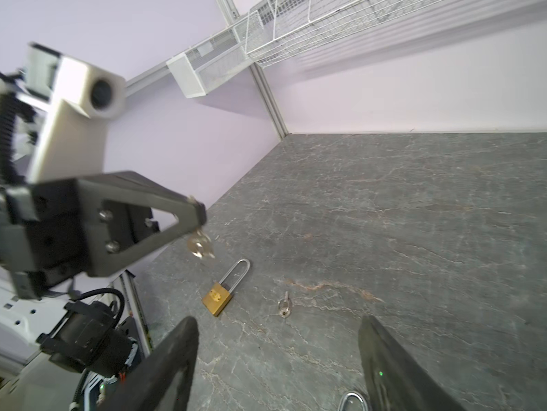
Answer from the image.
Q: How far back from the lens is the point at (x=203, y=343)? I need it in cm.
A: 41.4
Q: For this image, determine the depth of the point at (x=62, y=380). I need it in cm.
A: 50.7
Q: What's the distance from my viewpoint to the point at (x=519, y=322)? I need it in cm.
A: 24.8
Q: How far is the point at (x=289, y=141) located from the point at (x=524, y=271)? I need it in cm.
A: 70.7
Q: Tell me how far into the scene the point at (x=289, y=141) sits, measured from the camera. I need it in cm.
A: 86.5
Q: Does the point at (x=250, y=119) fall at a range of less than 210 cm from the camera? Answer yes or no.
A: Yes.
